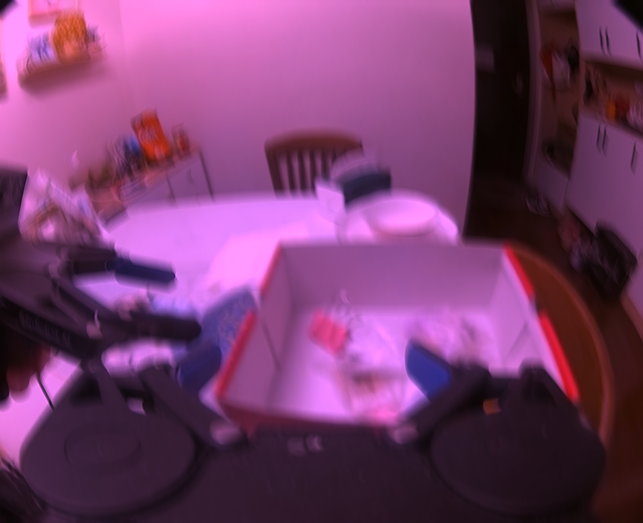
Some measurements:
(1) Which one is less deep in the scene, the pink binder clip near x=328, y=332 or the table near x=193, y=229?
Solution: pink binder clip
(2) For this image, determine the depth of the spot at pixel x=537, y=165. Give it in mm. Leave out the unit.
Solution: 2188
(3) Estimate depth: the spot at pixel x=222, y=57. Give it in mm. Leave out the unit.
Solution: 1036
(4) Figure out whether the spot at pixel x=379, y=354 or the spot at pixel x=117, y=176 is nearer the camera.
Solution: spot at pixel x=379, y=354
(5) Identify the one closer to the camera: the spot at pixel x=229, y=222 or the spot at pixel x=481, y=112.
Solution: spot at pixel x=229, y=222
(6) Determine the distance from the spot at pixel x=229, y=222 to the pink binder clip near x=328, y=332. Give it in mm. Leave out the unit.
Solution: 425
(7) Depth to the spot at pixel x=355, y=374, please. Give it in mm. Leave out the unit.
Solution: 299
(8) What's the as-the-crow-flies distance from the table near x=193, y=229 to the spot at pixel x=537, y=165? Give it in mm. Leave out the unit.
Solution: 3055
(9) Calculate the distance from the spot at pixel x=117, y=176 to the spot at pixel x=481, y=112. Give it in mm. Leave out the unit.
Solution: 2915
